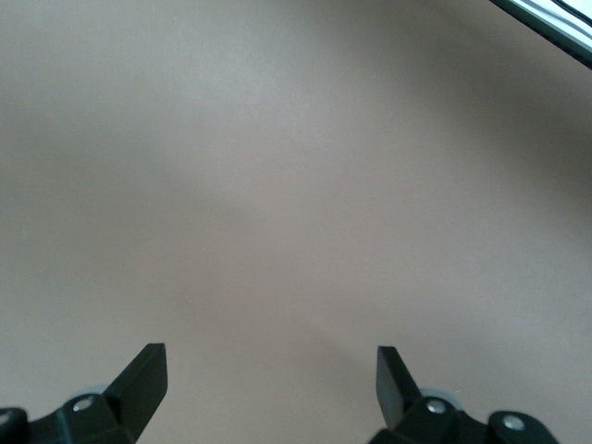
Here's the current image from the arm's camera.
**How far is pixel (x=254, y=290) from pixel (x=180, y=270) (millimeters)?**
92 millimeters.

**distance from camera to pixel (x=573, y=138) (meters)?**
0.351 meters.

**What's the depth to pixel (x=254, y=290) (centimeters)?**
40.9 centimeters.

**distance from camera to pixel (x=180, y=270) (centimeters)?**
42.0 centimeters.

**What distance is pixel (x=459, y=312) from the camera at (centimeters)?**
37.9 centimeters.

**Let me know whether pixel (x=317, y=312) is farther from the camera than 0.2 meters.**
Yes.

